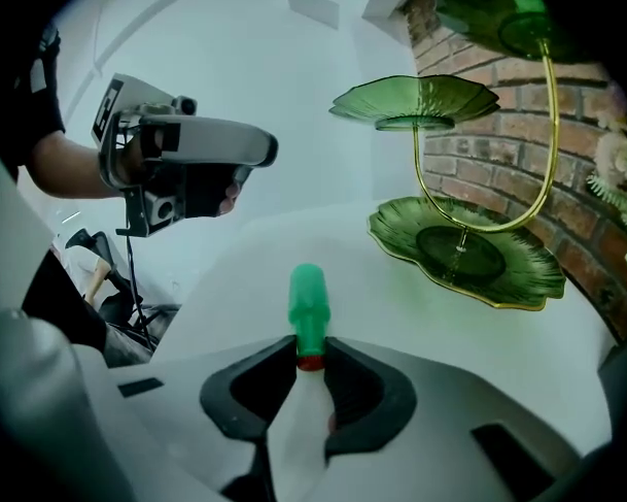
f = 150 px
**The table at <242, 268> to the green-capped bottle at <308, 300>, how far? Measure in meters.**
around 0.160 m

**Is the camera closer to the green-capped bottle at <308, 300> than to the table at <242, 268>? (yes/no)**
yes

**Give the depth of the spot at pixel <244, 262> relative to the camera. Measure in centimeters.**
around 25.3 cm

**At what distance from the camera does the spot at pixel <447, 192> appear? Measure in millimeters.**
around 378 mm

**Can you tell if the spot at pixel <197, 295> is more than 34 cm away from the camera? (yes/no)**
no

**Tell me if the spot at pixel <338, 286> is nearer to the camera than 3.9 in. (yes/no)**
no

